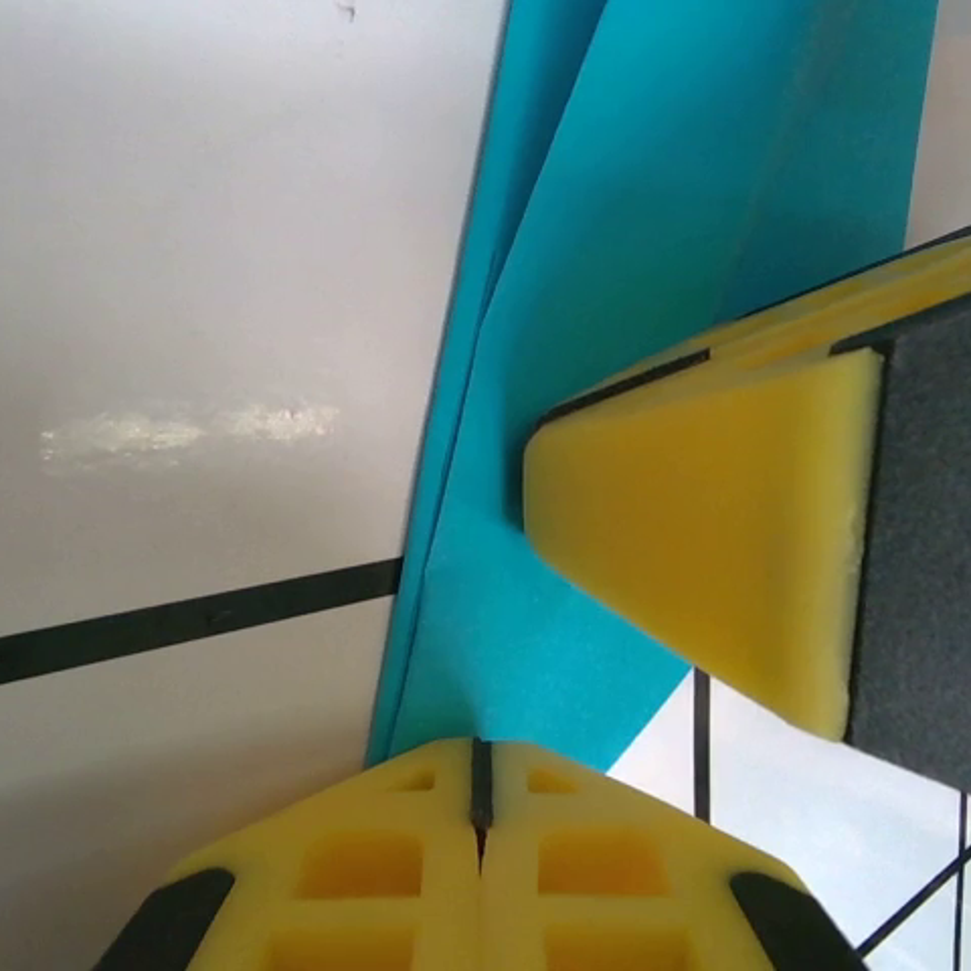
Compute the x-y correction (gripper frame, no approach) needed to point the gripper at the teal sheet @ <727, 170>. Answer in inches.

Right 1.4 inches and up 2.5 inches

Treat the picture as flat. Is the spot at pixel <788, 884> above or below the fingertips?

Below

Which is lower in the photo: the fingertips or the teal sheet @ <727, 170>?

The fingertips

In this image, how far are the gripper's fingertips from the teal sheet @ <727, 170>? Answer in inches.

About 3.6 inches

